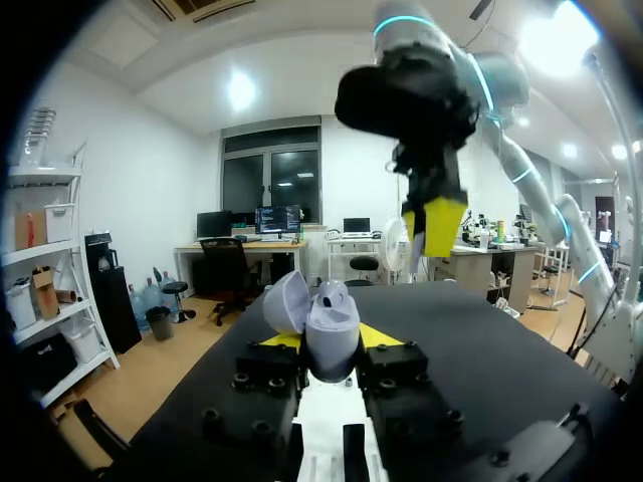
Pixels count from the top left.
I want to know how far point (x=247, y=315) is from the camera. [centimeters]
49cm
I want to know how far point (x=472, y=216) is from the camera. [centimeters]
218cm
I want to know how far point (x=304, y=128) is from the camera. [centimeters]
280cm
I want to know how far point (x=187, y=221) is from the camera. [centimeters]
243cm
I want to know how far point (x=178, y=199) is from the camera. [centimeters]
222cm
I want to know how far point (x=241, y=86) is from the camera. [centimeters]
167cm
